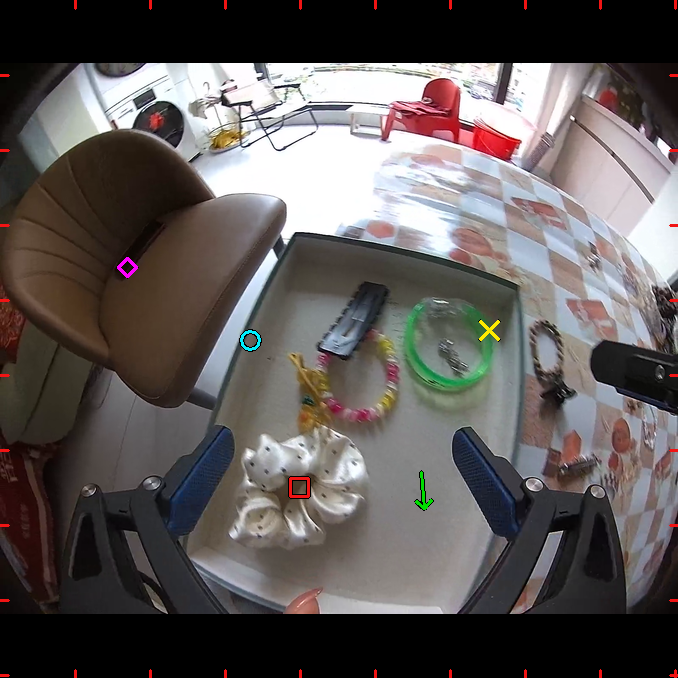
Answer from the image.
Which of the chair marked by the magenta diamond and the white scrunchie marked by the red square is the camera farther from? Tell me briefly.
I'd go with the chair.
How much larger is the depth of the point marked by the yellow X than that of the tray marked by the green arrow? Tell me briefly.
Something like 32 mm.
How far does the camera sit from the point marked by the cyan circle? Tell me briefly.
Roughly 190 mm.
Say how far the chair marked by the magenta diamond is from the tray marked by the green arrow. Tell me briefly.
Estimated: 704 mm.
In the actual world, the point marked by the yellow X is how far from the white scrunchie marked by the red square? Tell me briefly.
Roughly 190 mm in a straight line.
